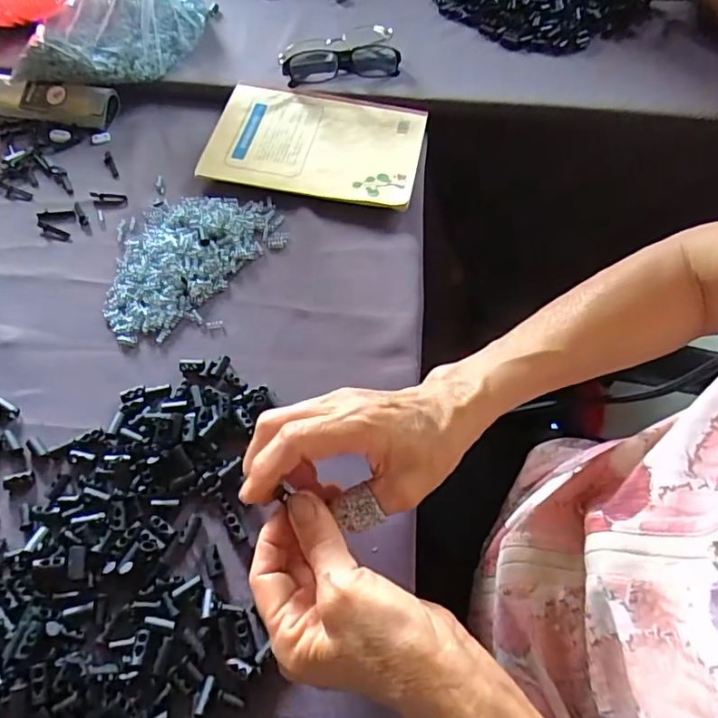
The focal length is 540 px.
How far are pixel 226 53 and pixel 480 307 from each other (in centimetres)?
56.5

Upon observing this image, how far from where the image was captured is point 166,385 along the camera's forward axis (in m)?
0.393

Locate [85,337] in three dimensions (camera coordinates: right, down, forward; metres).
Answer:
(-0.222, -0.018, 0.420)

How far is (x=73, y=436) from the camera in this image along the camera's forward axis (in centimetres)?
37.6

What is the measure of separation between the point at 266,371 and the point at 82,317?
0.165 metres

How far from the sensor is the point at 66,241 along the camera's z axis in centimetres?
47.0

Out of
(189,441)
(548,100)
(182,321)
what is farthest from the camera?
(548,100)

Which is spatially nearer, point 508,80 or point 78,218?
point 78,218

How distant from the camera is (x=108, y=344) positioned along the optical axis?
41.7 cm

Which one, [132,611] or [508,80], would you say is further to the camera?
[508,80]

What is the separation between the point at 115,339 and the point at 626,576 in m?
0.368

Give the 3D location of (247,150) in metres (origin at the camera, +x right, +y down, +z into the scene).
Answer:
(-0.113, -0.211, 0.514)

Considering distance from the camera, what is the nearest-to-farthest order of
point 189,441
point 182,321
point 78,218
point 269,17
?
point 189,441, point 182,321, point 78,218, point 269,17

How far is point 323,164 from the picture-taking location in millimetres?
506

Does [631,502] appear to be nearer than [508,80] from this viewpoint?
Yes

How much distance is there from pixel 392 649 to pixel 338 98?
20.12 inches

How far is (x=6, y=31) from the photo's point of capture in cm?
59.4

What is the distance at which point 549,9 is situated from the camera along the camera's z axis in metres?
0.627

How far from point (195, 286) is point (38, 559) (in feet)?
0.716

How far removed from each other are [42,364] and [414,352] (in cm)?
29.1

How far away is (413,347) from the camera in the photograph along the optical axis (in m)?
0.422

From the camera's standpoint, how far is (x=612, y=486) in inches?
14.14

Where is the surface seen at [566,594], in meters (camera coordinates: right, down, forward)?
(0.120, 0.135, 0.350)
